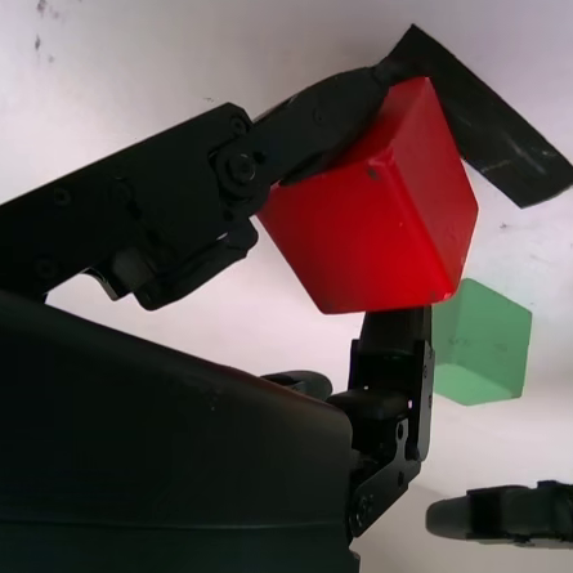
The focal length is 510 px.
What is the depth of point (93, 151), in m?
0.265
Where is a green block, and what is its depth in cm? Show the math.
Pixel: (479, 327)
Opposite edges: (482, 285), (482, 403)
Apparent size = 403 - 285 = 118 px
Real size ≈ 6.4 cm
Distance = focal length · real size / apparent size = 510 · 6.4 / 118 = 27.7 cm
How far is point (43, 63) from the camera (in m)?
0.218
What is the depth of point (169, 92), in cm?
20.9
